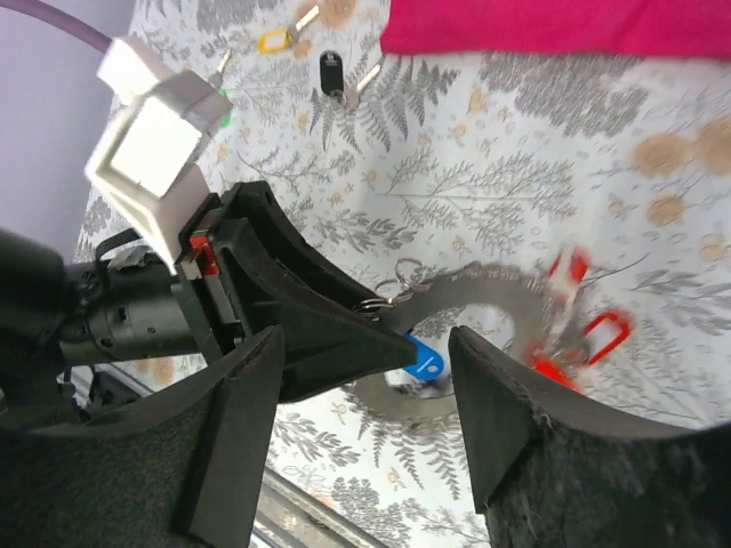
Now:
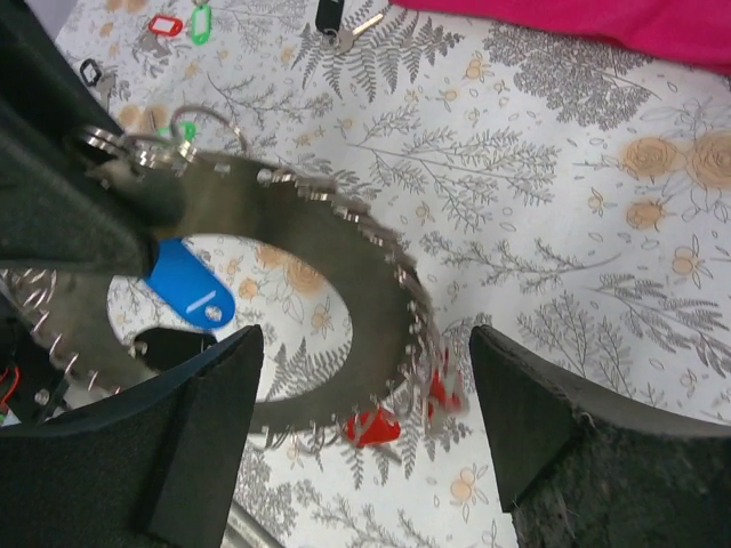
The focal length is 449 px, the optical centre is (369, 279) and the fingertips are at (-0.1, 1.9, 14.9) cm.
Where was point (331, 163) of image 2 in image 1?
[367, 215]
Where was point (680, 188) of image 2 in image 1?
[695, 179]
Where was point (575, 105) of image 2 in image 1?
[578, 117]
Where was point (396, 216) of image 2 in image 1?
[436, 253]
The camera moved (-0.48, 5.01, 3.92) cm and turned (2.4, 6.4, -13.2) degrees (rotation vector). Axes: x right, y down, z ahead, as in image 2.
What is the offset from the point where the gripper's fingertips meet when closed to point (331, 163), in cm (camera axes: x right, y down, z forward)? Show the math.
Match in image 1: (367, 215)
Lens distortion: small
With the camera's turn undone = (367, 215) rotated by (-2.4, -6.4, 13.2) degrees = (330, 229)
Shift in y = 229 - 163 = 66 px
Pixels from centre = 229 - 279 = -50 px
Depth = (focal length × move down - pixels from centre × move ahead) / shift = (449 × 5.01 - (-50) × 3.92) / 66 = (2249.49 - (-196)) / 66 = 2445.49 / 66 = 37.1 cm
Right of the camera = (x - centre x) × depth / focal length = (331 - 369) × 37.1 / 449 = -3.1 cm
Down from the camera = (y - centre y) × depth / focal length = (163 - 279) × 37.1 / 449 = -9.6 cm
Offset = (right, down, depth) - fingertips = (-3.1, -9.6, 37.1) - (-0.1, 1.9, 14.9) = (-3.0, -11.5, 22.2) cm
Between the fingers? no
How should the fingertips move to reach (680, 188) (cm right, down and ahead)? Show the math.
Match in image 1: (695, 179)
Lens distortion: small
With the camera's turn undone = (695, 179) rotated by (-2.4, -6.4, 13.2) degrees = (634, 270)
Shift in y = 270 - 188 = 82 px
Pixels from centre = 270 - 279 = -9 px
Depth = (focal length × move down - pixels from centre × move ahead) / shift = (449 × 5.01 - (-9) × 3.92) / 82 = (2249.49 - (-35.28)) / 82 = 2284.77 / 82 = 27.9 cm
Right of the camera ≈ 19.6 cm
Down from the camera ≈ -5.7 cm
Offset = (right, down, depth) - fingertips = (19.6, -5.7, 27.9) - (-0.1, 1.9, 14.9) = (19.7, -7.6, 13.0) cm
Between the fingers? no
